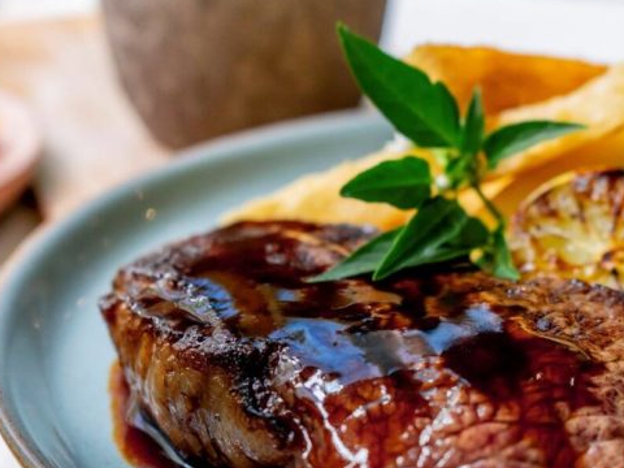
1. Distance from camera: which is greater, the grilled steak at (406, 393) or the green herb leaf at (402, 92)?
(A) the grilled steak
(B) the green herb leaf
B
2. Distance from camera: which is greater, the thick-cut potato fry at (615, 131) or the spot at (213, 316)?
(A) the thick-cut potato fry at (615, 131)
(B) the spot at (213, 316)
A
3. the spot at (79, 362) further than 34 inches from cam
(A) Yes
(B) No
B
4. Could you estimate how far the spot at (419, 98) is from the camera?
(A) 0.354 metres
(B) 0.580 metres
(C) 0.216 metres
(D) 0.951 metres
A
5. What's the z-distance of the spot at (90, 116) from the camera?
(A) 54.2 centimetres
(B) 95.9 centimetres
A
